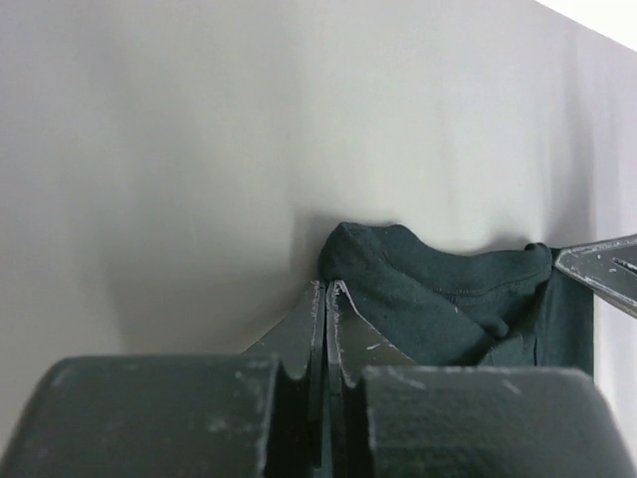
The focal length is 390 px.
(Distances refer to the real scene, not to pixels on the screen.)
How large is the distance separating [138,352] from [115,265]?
26mm

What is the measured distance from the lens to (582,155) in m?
0.33

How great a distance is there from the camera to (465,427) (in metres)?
0.03

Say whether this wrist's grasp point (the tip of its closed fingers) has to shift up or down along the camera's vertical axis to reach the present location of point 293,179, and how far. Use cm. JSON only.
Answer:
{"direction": "up", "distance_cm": 4.1}

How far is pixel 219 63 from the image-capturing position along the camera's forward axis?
12.7 cm

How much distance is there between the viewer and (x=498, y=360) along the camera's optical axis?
0.22m

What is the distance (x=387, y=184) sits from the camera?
0.18 metres

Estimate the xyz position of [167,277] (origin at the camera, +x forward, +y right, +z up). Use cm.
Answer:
(11.6, -4.7, -1.1)

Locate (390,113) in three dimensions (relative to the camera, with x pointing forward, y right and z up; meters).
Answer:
(0.178, 0.031, 0.058)

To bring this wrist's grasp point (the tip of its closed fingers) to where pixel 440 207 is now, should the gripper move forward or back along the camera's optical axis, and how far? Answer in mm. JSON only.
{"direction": "forward", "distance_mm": 53}

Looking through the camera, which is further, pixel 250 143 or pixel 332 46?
pixel 332 46

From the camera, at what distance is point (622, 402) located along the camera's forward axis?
40.6cm

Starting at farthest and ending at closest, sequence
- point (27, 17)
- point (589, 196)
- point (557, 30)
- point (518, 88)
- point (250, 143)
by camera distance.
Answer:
point (589, 196)
point (557, 30)
point (518, 88)
point (250, 143)
point (27, 17)

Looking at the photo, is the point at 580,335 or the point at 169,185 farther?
the point at 580,335

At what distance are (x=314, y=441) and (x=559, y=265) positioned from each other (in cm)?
26.5

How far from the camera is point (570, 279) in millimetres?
274

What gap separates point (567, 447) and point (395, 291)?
14.0cm

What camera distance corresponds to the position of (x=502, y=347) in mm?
219

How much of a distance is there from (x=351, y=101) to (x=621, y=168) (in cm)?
38.2

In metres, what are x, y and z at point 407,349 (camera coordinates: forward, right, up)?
(0.181, 0.039, -0.051)

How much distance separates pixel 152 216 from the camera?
11.4 centimetres

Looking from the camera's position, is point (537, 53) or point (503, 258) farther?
point (537, 53)

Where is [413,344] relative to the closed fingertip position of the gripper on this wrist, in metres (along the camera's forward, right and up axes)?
(0.034, 0.042, -0.030)

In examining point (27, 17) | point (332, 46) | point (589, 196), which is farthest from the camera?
point (589, 196)

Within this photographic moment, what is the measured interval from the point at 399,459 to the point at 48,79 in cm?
11.8

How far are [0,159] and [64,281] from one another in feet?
0.11

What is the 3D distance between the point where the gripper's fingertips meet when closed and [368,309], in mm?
26
